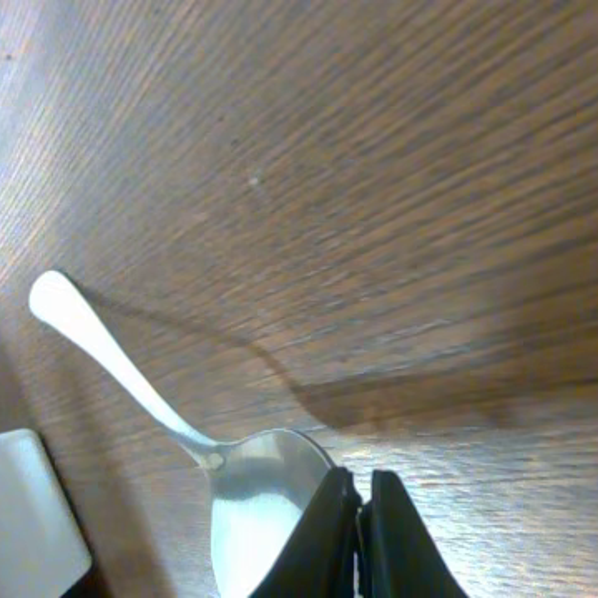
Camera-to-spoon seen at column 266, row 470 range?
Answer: That's 14.9 cm.
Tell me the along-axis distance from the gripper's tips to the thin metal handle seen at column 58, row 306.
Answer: That'd be 12.3 cm.
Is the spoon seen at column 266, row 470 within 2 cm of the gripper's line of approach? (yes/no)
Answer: no
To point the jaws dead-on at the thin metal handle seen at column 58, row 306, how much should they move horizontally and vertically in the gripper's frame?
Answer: Move the gripper 12.2 cm to the left and 2.2 cm down.
